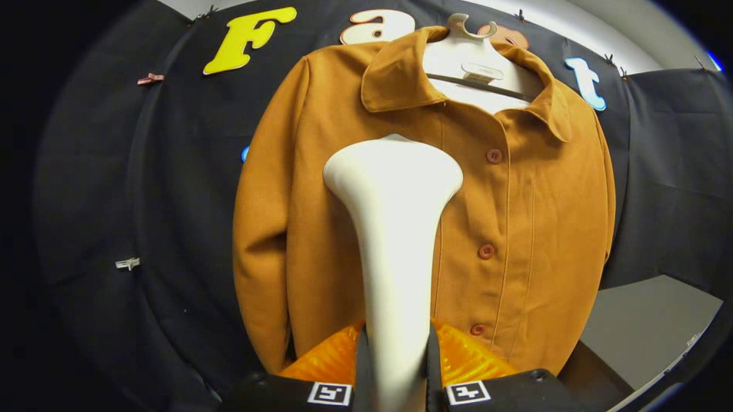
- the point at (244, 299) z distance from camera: 20 cm
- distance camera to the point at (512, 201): 20 cm
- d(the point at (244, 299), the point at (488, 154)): 27 cm
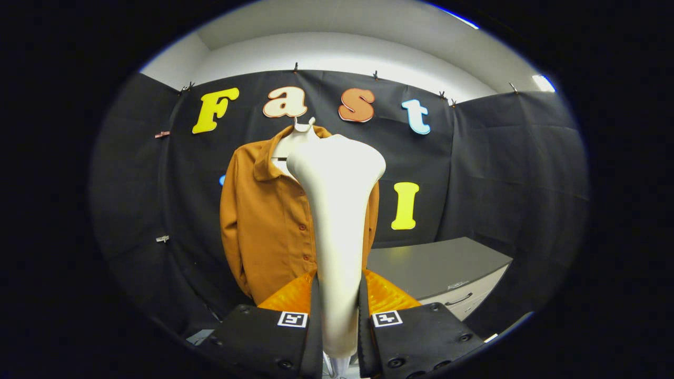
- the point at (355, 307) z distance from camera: 10 cm
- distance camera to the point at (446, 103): 90 cm
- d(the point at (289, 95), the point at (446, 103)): 107 cm
